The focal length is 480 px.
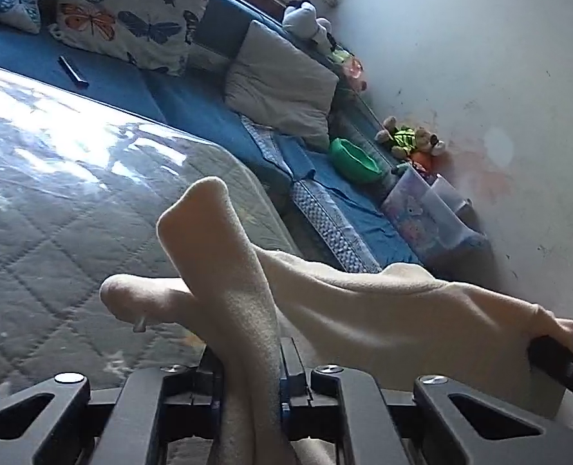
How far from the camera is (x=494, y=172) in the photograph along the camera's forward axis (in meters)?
2.05

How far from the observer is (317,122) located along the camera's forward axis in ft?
7.22

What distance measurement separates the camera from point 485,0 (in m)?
2.15

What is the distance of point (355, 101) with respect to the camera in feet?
8.12

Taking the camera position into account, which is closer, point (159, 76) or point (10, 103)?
point (10, 103)

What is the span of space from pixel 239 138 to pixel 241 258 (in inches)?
64.79

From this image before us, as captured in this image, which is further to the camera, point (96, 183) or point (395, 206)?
point (395, 206)

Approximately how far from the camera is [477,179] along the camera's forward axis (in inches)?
82.75

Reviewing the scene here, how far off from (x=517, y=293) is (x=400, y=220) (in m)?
0.61

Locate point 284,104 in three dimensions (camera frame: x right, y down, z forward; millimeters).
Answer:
(-3, -584, 2131)

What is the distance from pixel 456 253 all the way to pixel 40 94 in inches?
70.52

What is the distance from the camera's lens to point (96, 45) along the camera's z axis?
1491 millimetres

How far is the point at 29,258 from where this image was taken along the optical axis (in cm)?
29.7

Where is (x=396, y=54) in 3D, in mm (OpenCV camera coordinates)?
(636, -1001, 2520)

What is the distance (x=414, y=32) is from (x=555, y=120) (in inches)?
38.76

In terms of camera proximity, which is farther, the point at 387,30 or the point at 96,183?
the point at 387,30

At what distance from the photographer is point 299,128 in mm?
2130

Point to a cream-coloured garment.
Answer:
(365,301)
